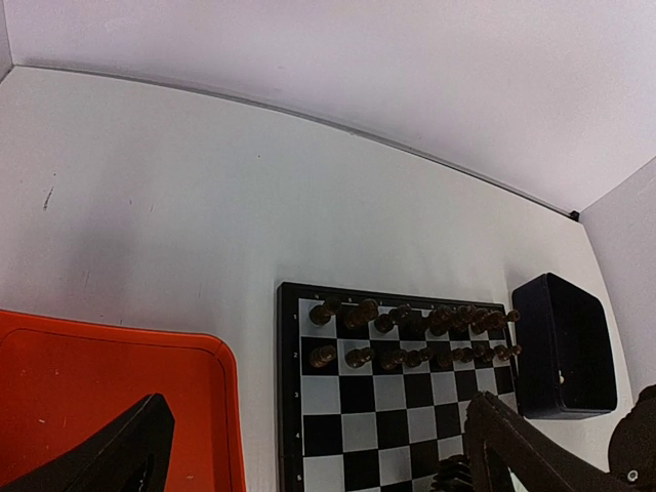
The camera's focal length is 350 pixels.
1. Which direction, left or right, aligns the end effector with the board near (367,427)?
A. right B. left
A
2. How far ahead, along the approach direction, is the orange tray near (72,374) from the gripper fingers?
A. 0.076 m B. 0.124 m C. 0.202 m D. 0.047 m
A
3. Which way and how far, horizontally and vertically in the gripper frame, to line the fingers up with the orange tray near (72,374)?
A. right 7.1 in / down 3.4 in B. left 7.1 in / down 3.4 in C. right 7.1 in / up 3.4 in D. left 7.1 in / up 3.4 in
B
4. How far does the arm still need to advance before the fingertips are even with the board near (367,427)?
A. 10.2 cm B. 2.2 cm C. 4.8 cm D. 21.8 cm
A
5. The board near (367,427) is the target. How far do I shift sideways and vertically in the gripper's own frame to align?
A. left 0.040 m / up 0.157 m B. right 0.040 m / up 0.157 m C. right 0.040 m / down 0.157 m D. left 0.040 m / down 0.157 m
C
